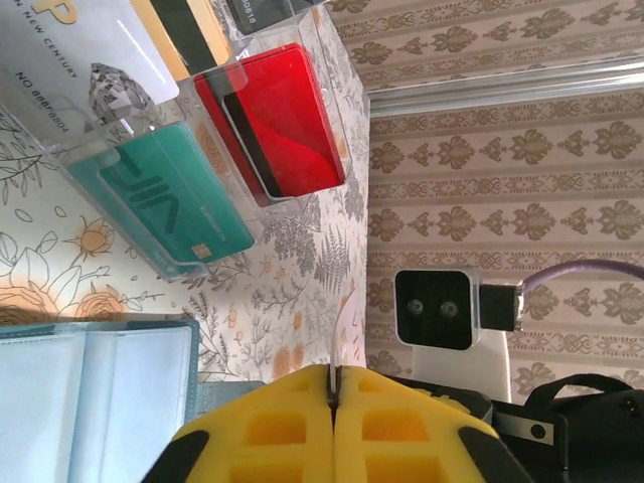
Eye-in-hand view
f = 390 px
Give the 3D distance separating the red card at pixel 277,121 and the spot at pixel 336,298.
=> about 37.7 cm
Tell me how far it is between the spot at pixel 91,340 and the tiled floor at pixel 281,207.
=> not in view
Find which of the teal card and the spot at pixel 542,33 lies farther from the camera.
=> the spot at pixel 542,33
